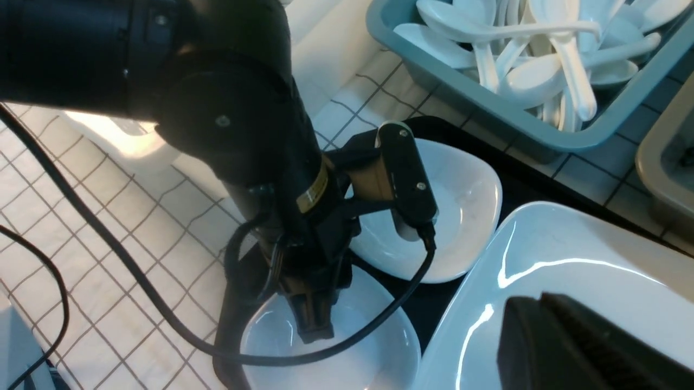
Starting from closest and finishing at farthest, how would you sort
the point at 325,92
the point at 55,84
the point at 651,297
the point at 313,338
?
the point at 55,84 → the point at 313,338 → the point at 651,297 → the point at 325,92

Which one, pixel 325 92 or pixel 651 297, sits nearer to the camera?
pixel 651 297

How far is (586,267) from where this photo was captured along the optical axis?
0.388 metres

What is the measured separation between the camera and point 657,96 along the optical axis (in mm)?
448

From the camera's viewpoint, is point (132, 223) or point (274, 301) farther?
point (132, 223)

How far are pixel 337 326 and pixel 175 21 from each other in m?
0.281

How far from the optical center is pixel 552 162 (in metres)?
0.437

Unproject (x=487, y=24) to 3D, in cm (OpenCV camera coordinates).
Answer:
(12.2, -16.8, 46.0)

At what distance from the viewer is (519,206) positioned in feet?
1.383

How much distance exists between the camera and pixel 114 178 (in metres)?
0.513

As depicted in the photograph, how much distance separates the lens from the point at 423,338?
0.388 m

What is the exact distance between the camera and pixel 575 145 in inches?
13.66

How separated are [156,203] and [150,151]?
0.525 feet

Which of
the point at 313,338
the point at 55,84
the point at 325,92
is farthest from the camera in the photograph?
the point at 325,92

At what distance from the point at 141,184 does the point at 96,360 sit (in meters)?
0.173

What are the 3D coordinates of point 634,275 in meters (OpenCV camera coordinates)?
(0.213, 0.055, 0.379)

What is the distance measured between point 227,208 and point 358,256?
139mm

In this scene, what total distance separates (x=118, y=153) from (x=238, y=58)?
202 mm

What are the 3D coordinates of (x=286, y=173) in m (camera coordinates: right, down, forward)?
(-0.035, -0.015, 0.245)

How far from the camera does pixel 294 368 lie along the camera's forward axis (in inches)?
15.60

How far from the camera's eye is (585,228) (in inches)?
15.41

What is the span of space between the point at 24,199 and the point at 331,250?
0.401 metres
